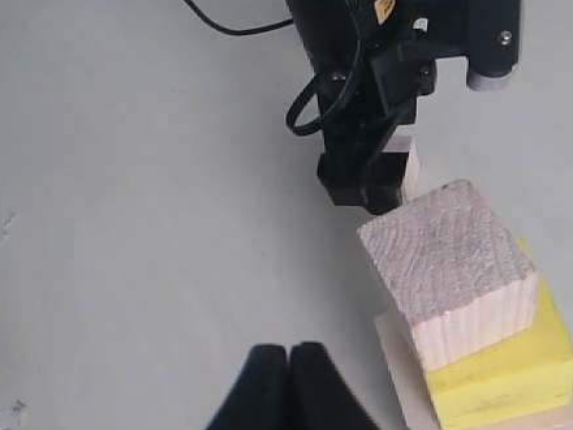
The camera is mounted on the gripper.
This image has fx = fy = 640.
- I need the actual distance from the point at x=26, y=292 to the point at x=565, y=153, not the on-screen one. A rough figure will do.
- I get 44 cm.
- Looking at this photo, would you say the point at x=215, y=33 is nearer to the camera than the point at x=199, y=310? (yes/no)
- No
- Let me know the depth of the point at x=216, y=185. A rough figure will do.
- 54 cm from the camera.
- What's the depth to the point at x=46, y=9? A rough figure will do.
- Roughly 76 cm from the viewpoint.
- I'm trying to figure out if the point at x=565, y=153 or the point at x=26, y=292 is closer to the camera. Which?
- The point at x=565, y=153.
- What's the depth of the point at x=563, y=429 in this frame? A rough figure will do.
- That's 31 cm.
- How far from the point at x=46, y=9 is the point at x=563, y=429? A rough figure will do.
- About 70 cm, straight-line.
